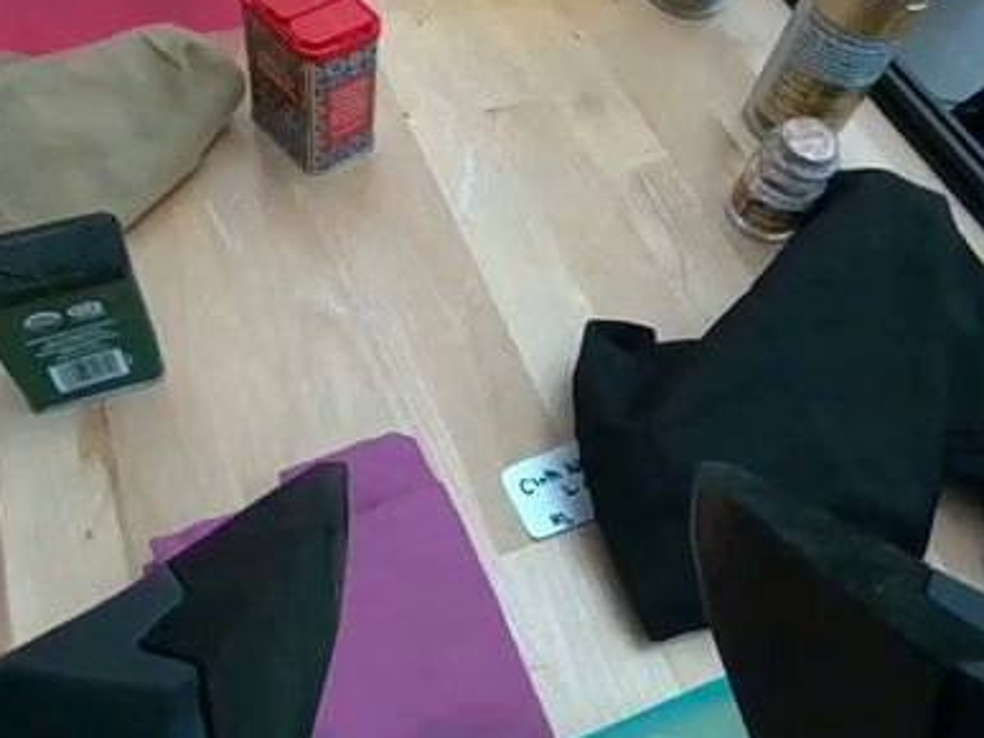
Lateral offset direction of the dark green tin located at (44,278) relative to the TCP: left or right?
left
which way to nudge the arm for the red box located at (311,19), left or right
left
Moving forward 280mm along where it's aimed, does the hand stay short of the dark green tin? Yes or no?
no
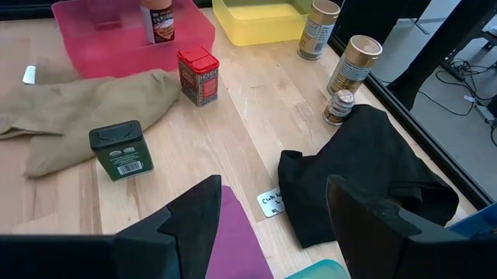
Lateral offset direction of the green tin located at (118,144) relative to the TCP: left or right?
left
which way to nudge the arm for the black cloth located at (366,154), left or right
right
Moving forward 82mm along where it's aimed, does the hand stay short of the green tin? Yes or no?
yes
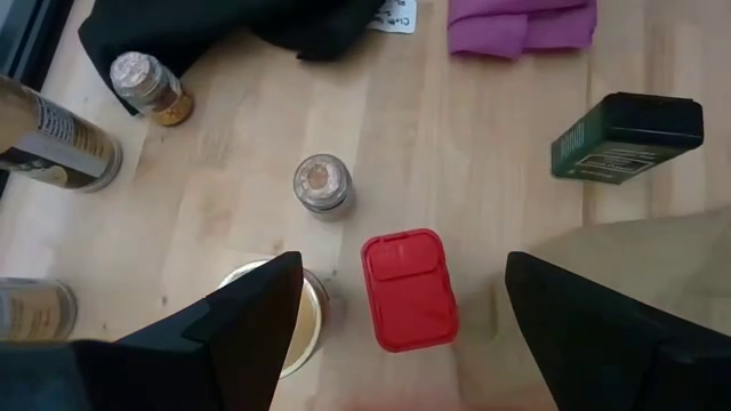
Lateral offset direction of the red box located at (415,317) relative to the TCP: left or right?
right
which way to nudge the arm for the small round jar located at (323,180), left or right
left
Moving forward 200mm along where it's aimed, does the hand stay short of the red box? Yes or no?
no
